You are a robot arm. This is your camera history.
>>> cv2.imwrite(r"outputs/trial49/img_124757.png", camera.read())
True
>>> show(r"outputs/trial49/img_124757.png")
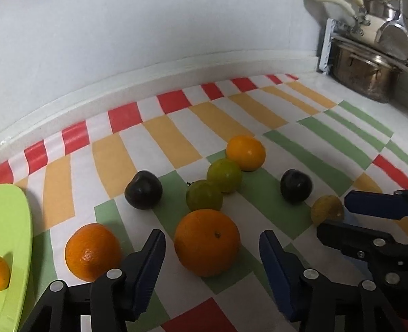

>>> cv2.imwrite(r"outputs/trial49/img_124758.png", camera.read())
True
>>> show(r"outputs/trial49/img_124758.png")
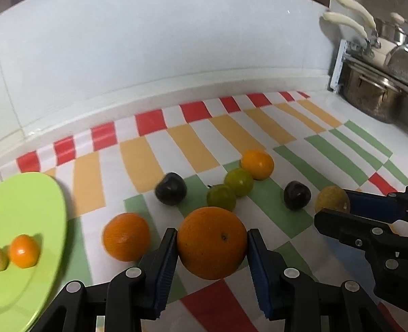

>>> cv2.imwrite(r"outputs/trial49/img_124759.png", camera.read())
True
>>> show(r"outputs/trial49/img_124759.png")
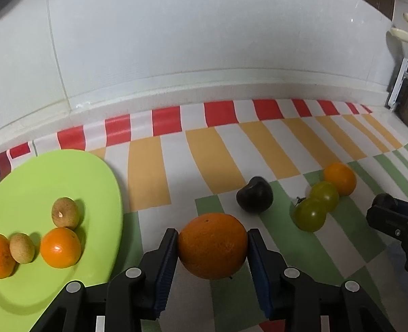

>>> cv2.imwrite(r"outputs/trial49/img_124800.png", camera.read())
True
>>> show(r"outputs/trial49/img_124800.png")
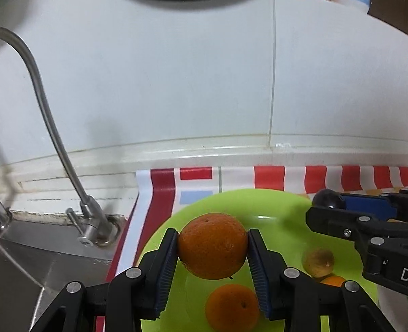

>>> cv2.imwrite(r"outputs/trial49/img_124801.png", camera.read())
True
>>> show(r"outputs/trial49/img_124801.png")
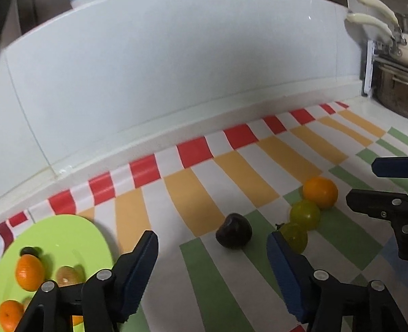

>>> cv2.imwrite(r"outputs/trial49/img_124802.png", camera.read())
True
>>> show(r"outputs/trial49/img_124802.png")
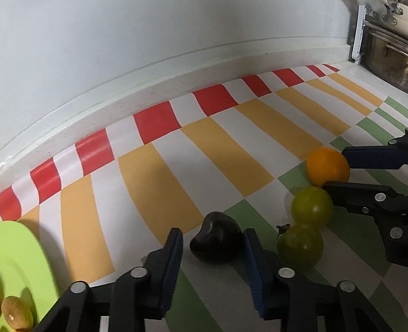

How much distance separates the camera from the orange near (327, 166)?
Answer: 0.128 m
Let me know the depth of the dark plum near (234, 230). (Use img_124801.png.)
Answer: 0.160 m
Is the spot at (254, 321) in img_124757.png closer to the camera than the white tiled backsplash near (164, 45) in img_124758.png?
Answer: yes
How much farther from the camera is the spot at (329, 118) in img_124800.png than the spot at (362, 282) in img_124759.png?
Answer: 0.128 m
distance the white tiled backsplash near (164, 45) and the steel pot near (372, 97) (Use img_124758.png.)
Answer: 0.488 m
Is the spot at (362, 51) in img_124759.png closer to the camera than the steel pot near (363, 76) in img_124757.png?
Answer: yes
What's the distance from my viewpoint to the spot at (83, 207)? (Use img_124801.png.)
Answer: 0.247 m
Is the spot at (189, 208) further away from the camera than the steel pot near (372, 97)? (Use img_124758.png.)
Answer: no
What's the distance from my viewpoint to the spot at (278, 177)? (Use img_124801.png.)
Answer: 0.233 m
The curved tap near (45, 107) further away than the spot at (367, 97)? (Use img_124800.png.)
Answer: no
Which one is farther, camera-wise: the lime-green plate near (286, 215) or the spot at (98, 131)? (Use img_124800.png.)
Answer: the spot at (98, 131)
